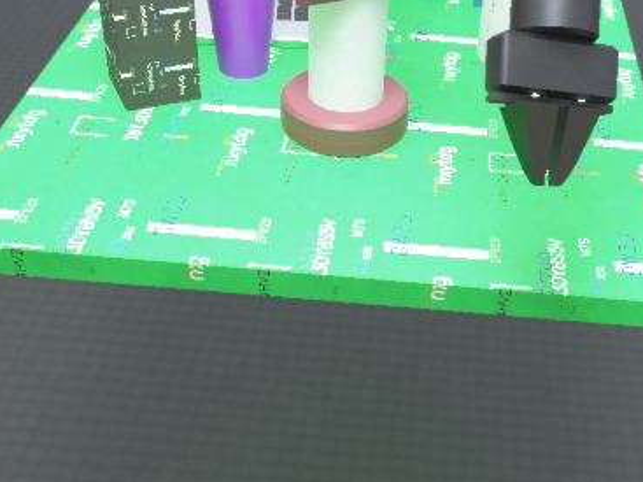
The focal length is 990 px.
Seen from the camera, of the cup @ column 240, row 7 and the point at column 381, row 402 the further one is the point at column 381, row 402.
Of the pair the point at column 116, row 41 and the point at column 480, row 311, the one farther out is the point at column 116, row 41.
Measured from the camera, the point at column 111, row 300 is 180.3 cm away.
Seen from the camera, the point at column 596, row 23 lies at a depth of 62.1 cm.
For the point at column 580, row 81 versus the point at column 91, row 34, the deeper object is the point at column 91, row 34.
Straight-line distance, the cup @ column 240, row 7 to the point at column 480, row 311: 37.9 cm.
